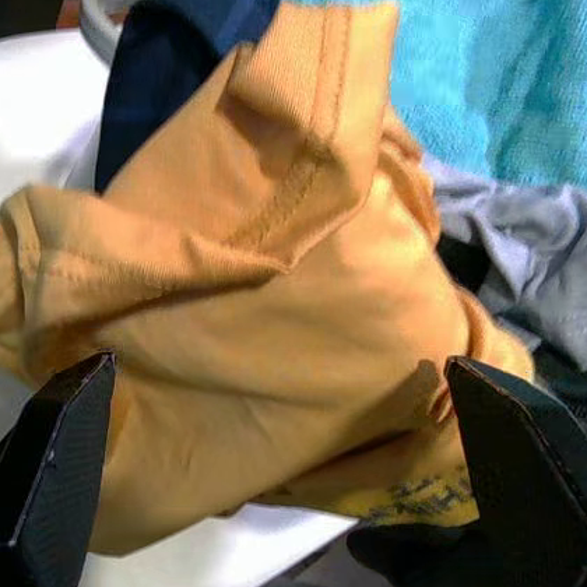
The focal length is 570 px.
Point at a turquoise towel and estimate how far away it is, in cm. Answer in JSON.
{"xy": [537, 76], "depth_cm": 19.6}
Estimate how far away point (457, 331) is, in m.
0.12
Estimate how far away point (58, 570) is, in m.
0.08
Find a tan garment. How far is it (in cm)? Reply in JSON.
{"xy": [280, 312], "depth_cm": 11.1}
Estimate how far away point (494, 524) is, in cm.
9.1
